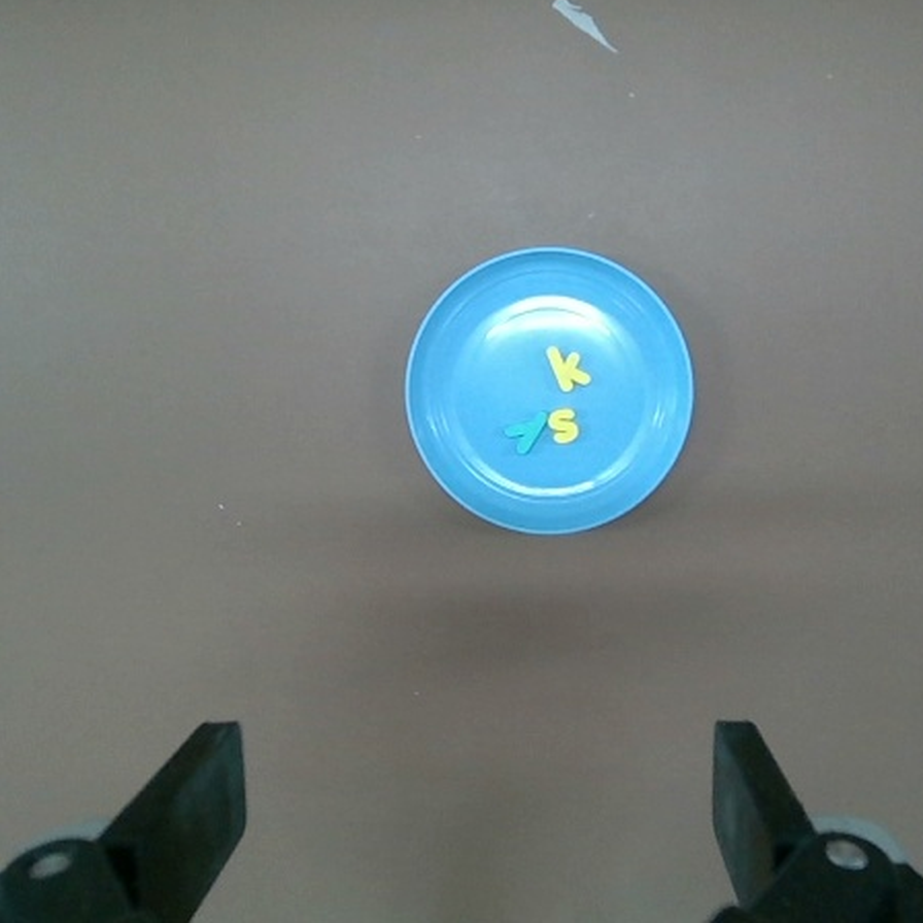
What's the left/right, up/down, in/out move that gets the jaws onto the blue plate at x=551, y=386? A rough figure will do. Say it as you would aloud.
right two centimetres, up six centimetres and forward forty-one centimetres
